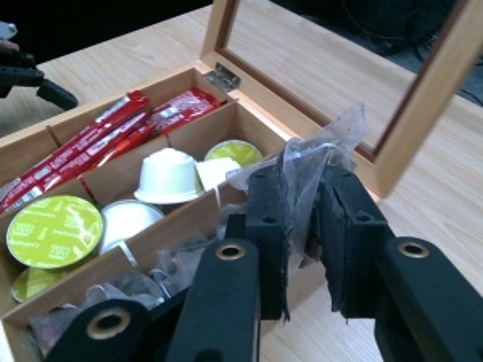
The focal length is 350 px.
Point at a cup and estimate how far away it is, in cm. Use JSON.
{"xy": [169, 181], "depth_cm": 25.3}
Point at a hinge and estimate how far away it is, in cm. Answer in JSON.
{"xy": [221, 78], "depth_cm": 32.7}
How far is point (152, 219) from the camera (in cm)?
25.1
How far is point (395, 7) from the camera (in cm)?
149.5
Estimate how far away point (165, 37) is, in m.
0.523
